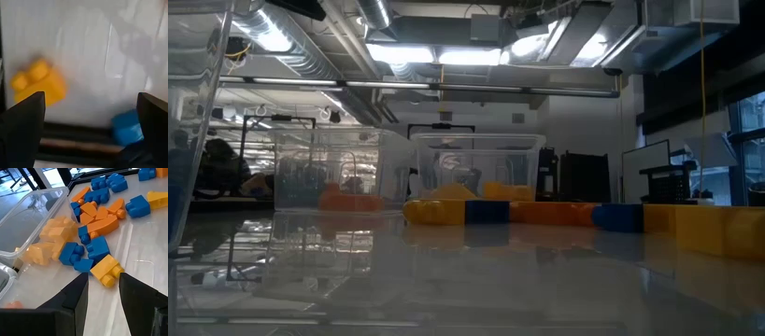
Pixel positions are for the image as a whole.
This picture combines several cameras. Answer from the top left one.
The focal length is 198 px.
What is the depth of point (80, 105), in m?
0.306
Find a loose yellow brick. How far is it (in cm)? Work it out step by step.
Pixel: (37, 82)
Endpoints: (15, 103), (59, 71)
Size in the image = sqrt((59 - 15)^2 + (103 - 71)^2) = 54 px
Physical size: about 7.5 cm
Depth = focal length * physical size / size in the image = 198 * 7.5 / 54 = 27.5 cm
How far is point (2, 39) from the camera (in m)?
0.264
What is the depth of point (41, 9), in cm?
24.4
